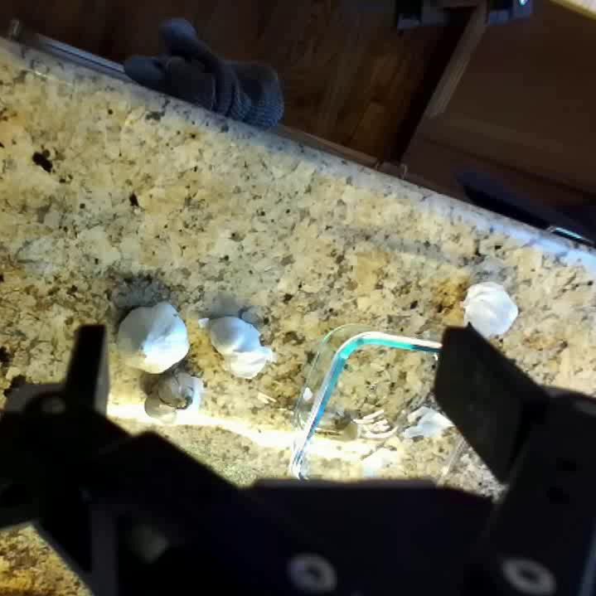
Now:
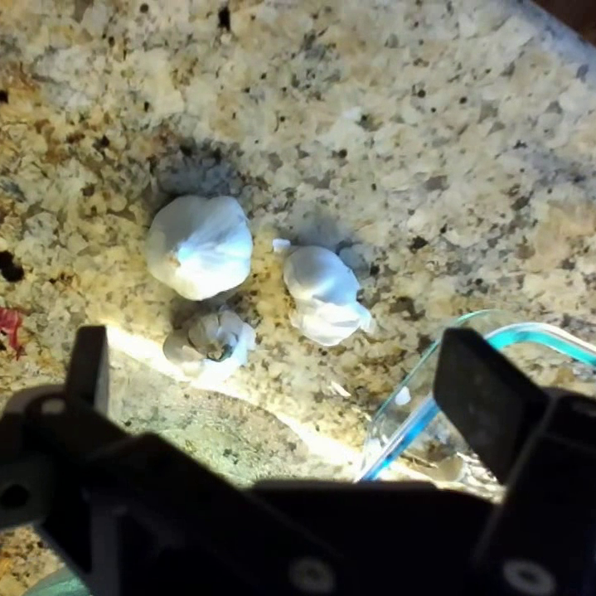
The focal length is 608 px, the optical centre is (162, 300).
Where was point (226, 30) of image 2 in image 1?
[136, 206]
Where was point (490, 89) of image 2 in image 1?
[301, 202]
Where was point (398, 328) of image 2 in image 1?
[291, 352]
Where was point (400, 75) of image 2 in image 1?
[247, 206]
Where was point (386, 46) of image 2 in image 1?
[234, 193]
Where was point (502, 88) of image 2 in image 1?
[308, 199]
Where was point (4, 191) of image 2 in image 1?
[11, 336]
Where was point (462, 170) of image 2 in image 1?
[300, 249]
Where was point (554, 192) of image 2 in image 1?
[356, 248]
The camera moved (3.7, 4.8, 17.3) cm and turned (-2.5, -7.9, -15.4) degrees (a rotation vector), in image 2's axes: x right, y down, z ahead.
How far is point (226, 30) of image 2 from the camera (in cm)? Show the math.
In image 1: (136, 206)
Lens distortion: small
Corrected for the turn = (136, 206) rotated by (2.5, 7.9, 15.4) degrees = (249, 186)
Disparity in y = 186 − 30 = 156 px
Pixels from centre = 186 − 300 = -114 px
Depth = (focal length × move down − pixels from centre × move ahead) ÷ disparity = (608 × 4.8 − (-114) × 17.3) ÷ 156 = (2918.4 − (-1972.2)) ÷ 156 = 4890.6 ÷ 156 = 31.4 cm
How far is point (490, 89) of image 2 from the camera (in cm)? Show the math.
In image 1: (301, 202)
Lens distortion: small
Corrected for the turn = (301, 202) rotated by (2.5, 7.9, 15.4) degrees = (419, 224)
Disparity in y = 224 − 89 = 135 px
Pixels from centre = 224 − 300 = -76 px
Depth = (focal length × move down − pixels from centre × move ahead) ÷ disparity = (608 × 4.8 − (-76) × 17.3) ÷ 135 = (2918.4 − (-1314.8)) ÷ 135 = 4233.2 ÷ 135 = 31.4 cm
